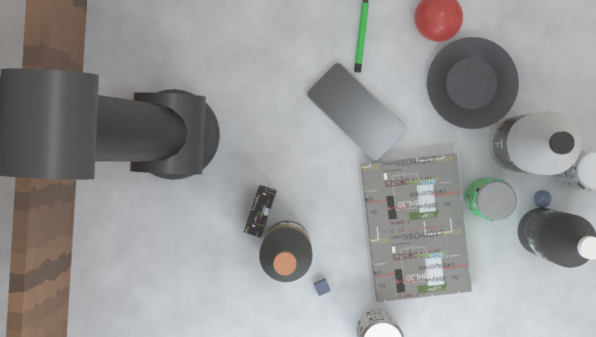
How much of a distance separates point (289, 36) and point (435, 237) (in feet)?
1.28

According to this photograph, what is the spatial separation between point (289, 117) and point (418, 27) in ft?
0.81

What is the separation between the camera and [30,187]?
144.6cm

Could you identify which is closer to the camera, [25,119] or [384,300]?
[25,119]

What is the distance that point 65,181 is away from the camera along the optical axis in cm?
166.4

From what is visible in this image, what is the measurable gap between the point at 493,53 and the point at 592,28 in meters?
0.16

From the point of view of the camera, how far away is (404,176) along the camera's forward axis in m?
1.72

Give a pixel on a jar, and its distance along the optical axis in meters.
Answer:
[490,199], 1.629 meters

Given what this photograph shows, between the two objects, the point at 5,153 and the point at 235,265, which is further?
the point at 235,265

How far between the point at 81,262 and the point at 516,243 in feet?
2.27

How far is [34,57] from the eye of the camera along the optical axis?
56.72 inches

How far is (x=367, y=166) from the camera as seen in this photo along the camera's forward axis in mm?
1718

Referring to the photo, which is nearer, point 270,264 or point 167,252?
point 270,264

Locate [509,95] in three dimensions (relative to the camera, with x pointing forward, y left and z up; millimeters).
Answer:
(1729, -333, 116)

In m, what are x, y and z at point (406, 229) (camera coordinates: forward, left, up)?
(1.720, -0.170, -0.095)

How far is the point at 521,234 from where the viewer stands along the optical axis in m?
1.71

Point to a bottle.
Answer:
[535, 143]

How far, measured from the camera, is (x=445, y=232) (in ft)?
5.64

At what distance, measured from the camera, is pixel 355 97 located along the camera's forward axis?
68.25 inches
